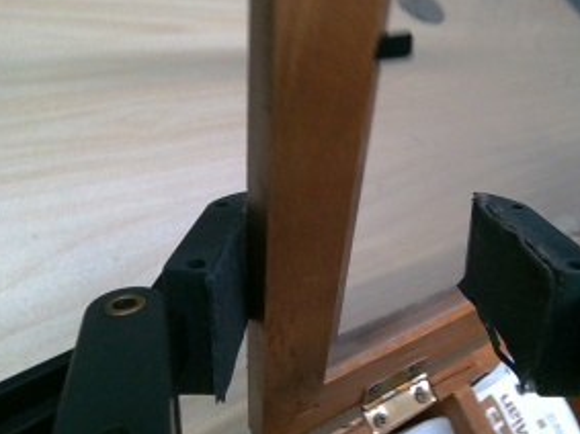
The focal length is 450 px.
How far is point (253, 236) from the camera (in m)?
0.08
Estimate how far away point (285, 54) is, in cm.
5.8
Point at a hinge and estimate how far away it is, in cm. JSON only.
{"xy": [392, 404], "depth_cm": 13.0}
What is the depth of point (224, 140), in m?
0.22
